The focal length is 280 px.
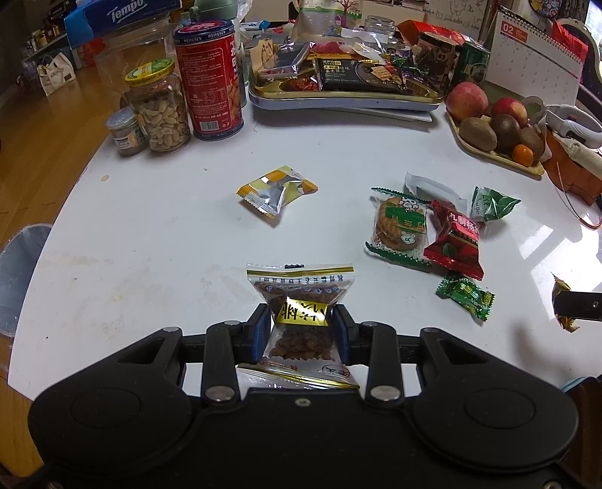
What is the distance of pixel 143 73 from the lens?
0.797 ft

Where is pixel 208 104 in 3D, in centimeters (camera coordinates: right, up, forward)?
(-12.0, 17.5, 30.5)

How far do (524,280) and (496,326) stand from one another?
3.10 inches

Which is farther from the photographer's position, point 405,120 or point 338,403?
point 405,120

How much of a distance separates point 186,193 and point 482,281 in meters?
0.334

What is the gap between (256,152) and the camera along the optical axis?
33.6cm

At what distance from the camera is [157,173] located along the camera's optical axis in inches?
12.39

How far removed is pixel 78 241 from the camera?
0.255 m

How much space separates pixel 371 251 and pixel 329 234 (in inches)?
1.75

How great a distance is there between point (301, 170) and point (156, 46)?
0.269 meters

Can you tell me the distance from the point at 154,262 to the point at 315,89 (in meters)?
0.295

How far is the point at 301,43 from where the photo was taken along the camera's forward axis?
1.234 feet

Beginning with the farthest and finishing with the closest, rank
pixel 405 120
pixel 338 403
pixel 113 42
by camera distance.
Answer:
pixel 405 120, pixel 113 42, pixel 338 403

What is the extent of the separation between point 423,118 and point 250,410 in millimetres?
437

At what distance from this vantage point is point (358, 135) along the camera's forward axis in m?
0.364

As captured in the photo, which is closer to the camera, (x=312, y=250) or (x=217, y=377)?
(x=217, y=377)

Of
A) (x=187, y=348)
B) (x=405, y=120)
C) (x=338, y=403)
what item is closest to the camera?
(x=338, y=403)

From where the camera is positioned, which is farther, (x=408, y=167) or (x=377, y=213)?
(x=408, y=167)

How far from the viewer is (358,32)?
0.381 m

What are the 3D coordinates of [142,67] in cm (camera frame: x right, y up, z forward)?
(-20.2, 22.2, 25.6)

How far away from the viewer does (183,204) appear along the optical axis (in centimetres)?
28.6

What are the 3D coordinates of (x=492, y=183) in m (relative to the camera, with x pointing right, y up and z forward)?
(0.269, 0.087, 0.328)

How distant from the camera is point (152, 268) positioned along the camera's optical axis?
0.241 m
